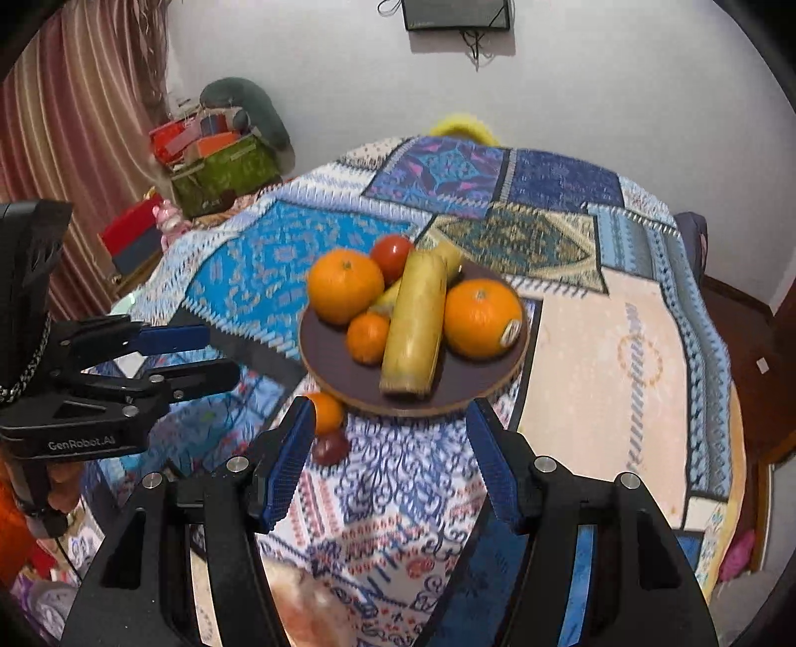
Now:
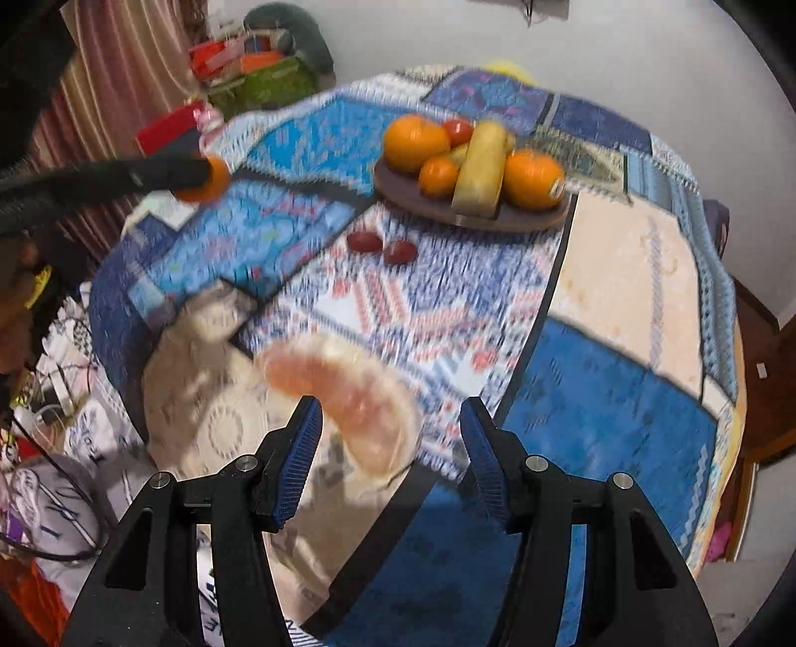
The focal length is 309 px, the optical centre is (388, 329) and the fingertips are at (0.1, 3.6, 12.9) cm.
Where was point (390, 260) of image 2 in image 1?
[321, 461]
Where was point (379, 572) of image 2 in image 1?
out of view
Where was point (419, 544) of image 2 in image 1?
out of view
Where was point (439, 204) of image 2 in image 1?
[369, 378]
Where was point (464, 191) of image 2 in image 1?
[390, 377]
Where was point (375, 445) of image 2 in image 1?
out of view
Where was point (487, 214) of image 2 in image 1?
[421, 393]
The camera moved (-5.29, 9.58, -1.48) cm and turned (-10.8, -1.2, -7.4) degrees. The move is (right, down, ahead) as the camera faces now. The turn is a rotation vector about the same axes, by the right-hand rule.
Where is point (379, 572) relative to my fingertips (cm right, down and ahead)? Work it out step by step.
In image 1: out of view, so can't triangulate
Estimated depth ~ 11.7 cm
Right of the camera ~ -0.5 cm
Down from the camera ~ 11.9 cm
Offset = (right, down, depth) - fingertips = (-0.5, 11.9, 11.7) - (0.1, 3.6, 12.9) = (-0.6, 8.3, -1.2) cm
Between the fingers? no
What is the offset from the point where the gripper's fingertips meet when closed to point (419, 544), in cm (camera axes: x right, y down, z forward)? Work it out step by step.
In image 1: out of view, so can't triangulate
Estimated depth ~ 12.5 cm
Right of the camera ~ 1.5 cm
Down from the camera ~ 10.6 cm
Offset = (right, down, depth) - fingertips = (1.5, 10.6, 12.5) - (0.1, 3.6, 12.9) = (1.4, 7.0, -0.4) cm
Between the fingers? no
